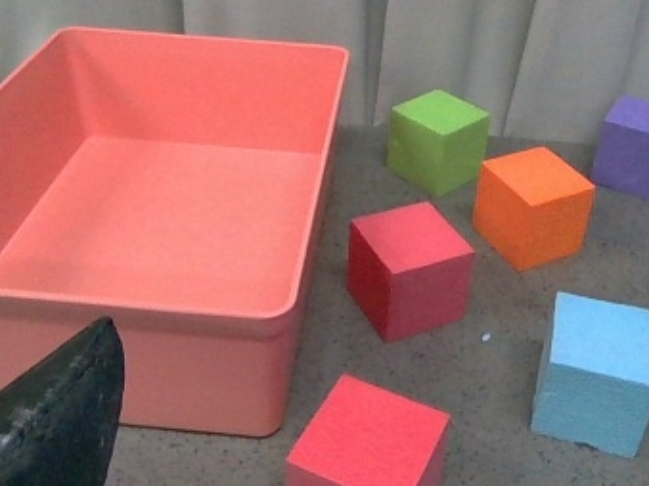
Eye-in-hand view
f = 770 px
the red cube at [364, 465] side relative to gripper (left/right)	left
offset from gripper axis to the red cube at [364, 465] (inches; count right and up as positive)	-0.4, -8.0
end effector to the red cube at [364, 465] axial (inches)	6.3
